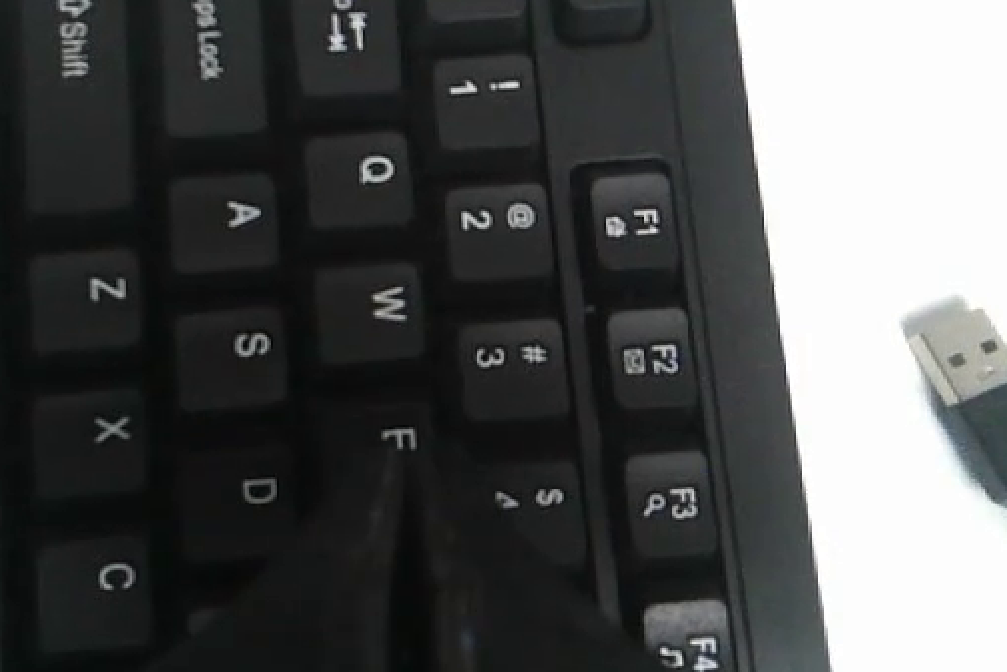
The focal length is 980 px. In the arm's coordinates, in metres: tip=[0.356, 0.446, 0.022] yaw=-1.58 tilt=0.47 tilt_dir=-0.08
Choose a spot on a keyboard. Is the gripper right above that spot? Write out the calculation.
Keyboard: at (116, 248)
Where the gripper would land: (402, 553)
Offset right in the image ≈ -0.040 m
Offset up in the image ≈ 0.040 m
Image right, in the arm's axes = (cos(yaw), sin(yaw)) = (cos(-1.58), sin(-1.58)) = (-0.009, -1.000)
Image up, in the arm's axes = (-sin(yaw), cos(yaw)) = (1.000, -0.009)
Move = offset right × image right + offset up × image up = -0.040 × (-0.009, -1.000) + 0.040 × (1.000, -0.009) = (0.040, 0.040) m
New position = tip + move = (0.356, 0.446) + (0.040, 0.040) = (0.396, 0.486) m
Length of the move = √(0.040² + 0.040²) = 0.057 m
Lined up (within 0.02 m)? 0.057 ≥ 0.02, so no
